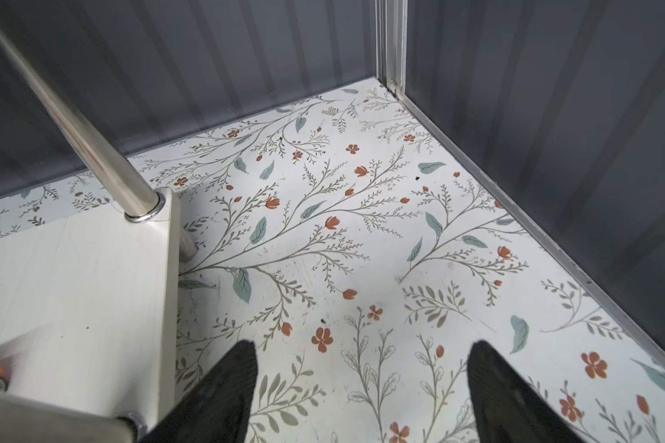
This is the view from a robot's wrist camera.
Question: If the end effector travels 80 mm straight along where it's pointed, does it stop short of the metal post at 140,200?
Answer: Yes.

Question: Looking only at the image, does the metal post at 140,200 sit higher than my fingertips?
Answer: Yes.

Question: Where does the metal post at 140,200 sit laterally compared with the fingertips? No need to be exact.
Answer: Left by 172 mm.

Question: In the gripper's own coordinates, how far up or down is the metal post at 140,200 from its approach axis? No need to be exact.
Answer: Down by 22 mm.

